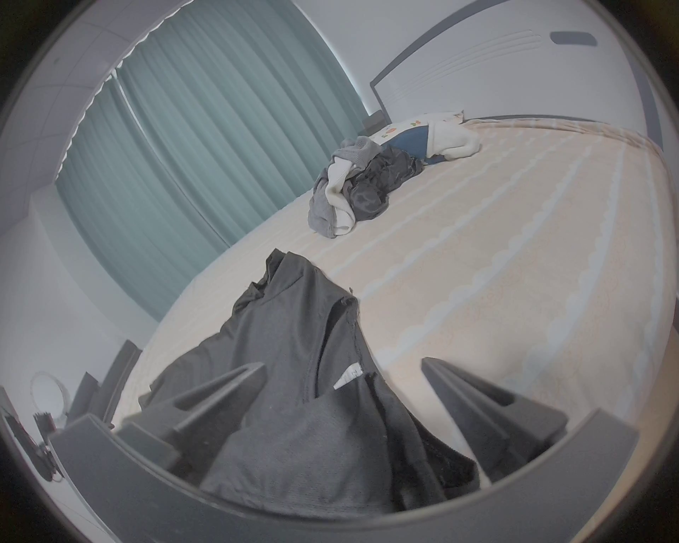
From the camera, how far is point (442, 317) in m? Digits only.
0.134

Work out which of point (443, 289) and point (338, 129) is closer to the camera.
point (443, 289)

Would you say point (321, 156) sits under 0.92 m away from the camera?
No.

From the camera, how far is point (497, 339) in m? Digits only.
0.097

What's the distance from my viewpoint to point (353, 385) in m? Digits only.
0.114

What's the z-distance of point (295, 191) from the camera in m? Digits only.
1.502

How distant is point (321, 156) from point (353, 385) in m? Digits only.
1.695

